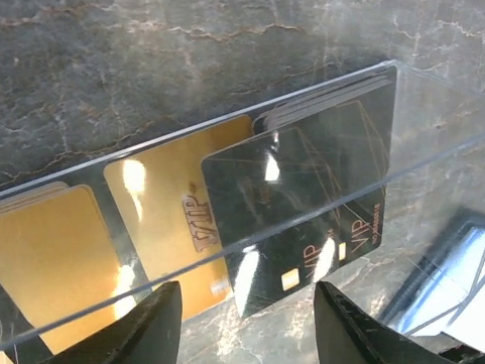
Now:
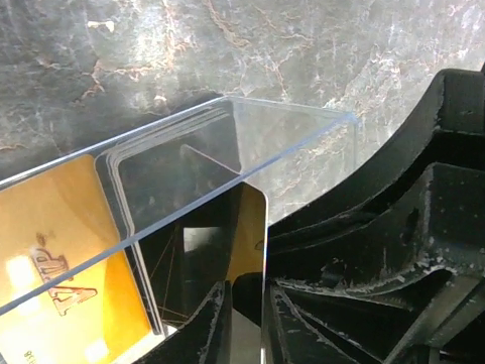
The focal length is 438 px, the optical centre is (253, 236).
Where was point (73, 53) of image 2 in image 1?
out of view
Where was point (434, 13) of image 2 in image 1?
out of view
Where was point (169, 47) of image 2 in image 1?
out of view
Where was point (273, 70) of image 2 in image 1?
out of view
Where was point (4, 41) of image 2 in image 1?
out of view
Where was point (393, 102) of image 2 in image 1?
out of view
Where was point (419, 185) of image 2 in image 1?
moved
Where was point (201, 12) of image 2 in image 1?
out of view
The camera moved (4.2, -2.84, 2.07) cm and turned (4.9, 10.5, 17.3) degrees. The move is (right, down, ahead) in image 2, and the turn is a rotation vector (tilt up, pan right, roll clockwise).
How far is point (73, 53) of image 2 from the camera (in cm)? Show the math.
In image 1: out of view, so can't triangulate
Depth by eye ~ 13.7 cm
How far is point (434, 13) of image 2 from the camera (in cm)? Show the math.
In image 1: out of view, so can't triangulate
Depth by eye ~ 30.5 cm
